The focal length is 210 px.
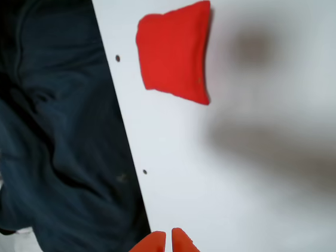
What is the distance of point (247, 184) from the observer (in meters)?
0.209

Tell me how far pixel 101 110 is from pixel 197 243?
263 millimetres

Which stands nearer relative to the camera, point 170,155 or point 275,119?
point 275,119

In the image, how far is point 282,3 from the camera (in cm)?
14.4

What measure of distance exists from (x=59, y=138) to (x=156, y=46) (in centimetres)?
29.3

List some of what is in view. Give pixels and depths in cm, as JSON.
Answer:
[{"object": "dark cloth", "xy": [57, 139], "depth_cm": 38.5}, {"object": "bag", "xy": [173, 50], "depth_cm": 17.7}]

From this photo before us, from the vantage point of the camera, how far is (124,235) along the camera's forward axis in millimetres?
517

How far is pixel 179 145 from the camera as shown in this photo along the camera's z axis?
24.3 cm

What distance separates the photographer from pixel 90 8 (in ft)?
1.067

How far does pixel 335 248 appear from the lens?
0.180 metres

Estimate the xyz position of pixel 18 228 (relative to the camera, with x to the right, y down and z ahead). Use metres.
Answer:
(-0.458, 0.315, 0.607)

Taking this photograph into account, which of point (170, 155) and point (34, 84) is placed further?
point (34, 84)

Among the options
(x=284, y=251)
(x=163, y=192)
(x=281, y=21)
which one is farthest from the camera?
(x=163, y=192)

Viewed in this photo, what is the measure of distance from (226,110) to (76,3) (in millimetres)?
296

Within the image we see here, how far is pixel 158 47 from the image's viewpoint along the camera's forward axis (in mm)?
185

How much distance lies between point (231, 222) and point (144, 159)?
5.29 inches

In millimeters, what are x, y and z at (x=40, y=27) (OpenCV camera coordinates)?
(-210, -162, 335)

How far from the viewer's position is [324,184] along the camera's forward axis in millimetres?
169
